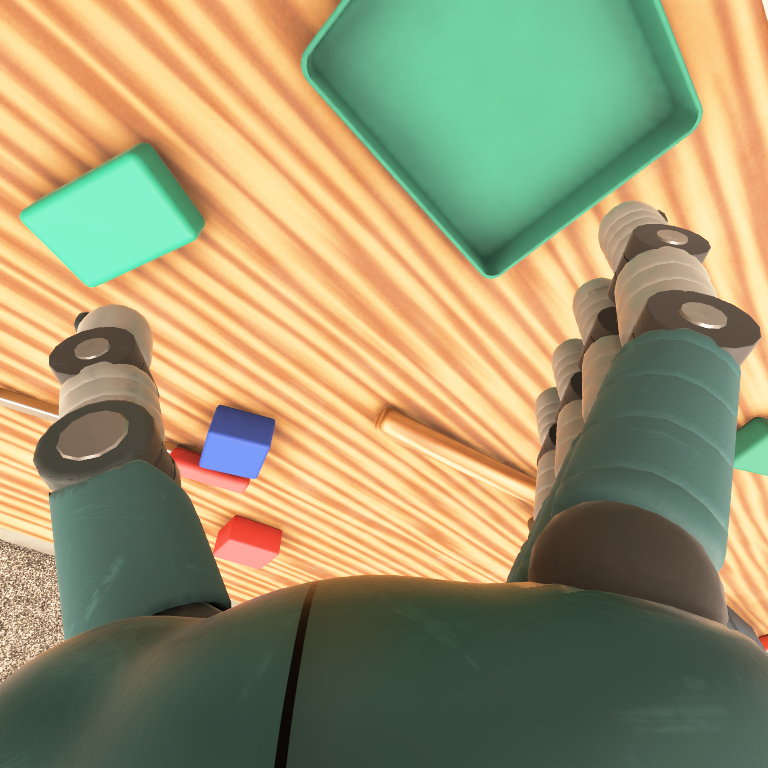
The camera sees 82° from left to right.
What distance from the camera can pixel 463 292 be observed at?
1.195ft

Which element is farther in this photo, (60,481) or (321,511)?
(321,511)

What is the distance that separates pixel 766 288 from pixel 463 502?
1.252ft

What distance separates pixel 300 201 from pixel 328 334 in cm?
11.6

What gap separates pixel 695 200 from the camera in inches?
12.49

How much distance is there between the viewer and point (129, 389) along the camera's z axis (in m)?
0.108

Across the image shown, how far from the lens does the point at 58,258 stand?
0.336 metres

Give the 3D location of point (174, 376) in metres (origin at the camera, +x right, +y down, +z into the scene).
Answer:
(-0.198, -0.007, 0.419)

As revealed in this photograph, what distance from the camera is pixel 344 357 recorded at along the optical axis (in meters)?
0.408

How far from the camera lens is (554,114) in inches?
10.85

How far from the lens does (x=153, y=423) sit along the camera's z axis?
0.321ft

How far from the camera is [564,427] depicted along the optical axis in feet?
0.408

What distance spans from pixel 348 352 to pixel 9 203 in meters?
0.265

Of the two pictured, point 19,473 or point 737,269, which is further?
point 19,473

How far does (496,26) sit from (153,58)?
0.641 feet

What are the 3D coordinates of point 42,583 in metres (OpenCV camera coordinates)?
(-1.699, 0.992, 2.202)

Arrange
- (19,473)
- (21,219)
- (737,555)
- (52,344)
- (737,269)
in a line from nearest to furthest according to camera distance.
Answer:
(21,219), (737,269), (52,344), (19,473), (737,555)

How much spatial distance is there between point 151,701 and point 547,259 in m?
0.365

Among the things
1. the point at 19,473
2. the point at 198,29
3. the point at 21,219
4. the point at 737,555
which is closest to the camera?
the point at 198,29

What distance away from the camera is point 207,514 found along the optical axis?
0.585 meters

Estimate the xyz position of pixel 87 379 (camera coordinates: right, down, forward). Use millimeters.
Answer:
(-72, -1, 107)

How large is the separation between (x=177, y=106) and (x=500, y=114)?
0.199 m

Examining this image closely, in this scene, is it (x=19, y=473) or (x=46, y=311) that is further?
(x=19, y=473)
